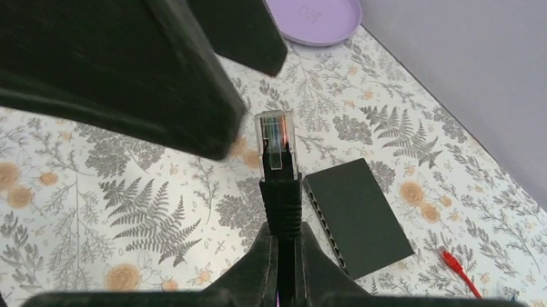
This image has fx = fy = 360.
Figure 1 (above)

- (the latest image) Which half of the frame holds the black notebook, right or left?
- right
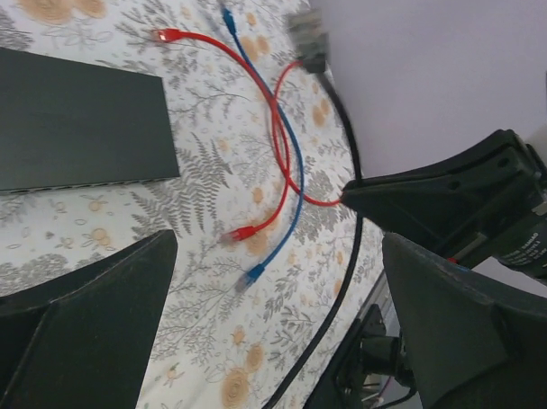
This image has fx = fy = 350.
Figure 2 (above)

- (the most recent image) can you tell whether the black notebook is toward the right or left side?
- left
